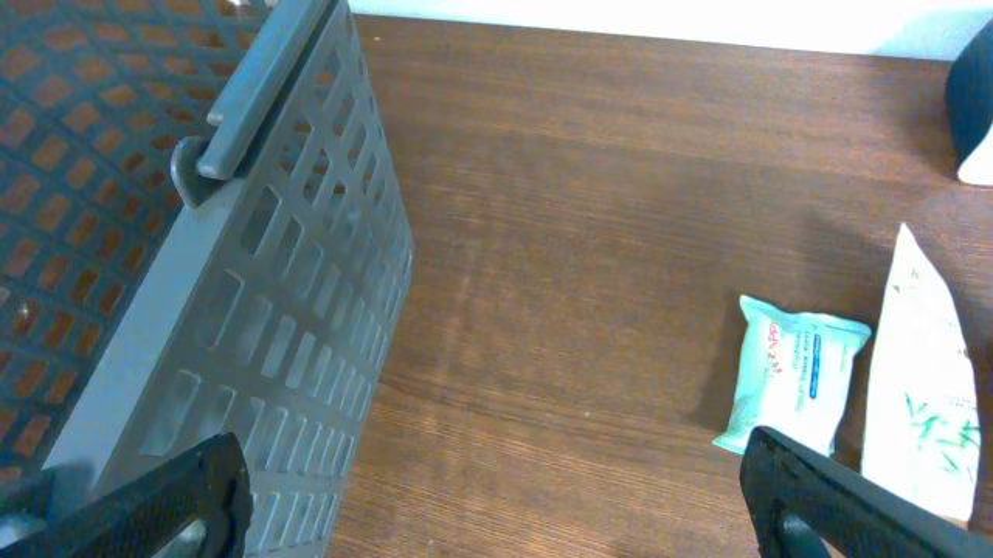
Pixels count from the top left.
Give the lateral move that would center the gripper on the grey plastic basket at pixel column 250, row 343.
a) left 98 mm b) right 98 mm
a
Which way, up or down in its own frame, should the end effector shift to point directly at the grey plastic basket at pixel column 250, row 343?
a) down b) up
a
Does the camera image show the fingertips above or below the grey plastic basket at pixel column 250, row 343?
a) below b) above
a
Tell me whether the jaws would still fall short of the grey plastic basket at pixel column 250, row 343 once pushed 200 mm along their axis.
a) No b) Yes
a
